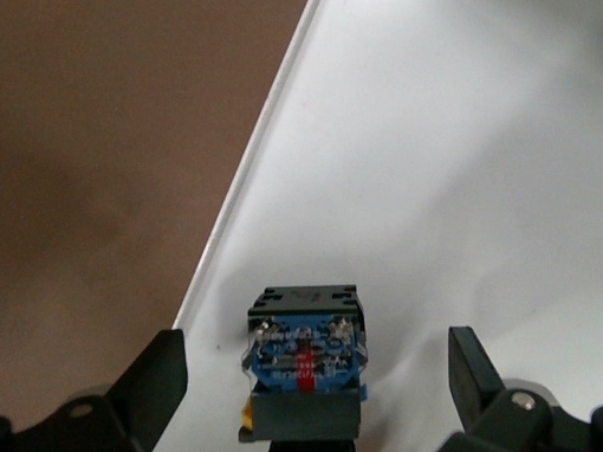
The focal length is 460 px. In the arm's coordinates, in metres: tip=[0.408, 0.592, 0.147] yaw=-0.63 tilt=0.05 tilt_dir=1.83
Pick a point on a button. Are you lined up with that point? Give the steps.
Button: pixel (304, 357)
Where the gripper would land: (316, 336)
Offset right in the image ≈ -0.002 m
Offset up in the image ≈ 0.004 m
Image right, in the arm's axes = (cos(yaw), sin(yaw)) = (cos(-0.63), sin(-0.63)) = (0.808, -0.589)
Image up, in the arm's axes = (-sin(yaw), cos(yaw)) = (0.589, 0.808)
Move = offset right · image right + offset up · image up = -0.002 · (0.808, -0.589) + 0.004 · (0.589, 0.808) = (0.001, 0.004) m
New position = tip + move = (0.408, 0.592) + (0.001, 0.004) = (0.409, 0.596) m
Distance to move = √(0.001² + 0.004²) = 0.004 m
Lined up (within 0.02 m)? 0.004 < 0.02, so yes
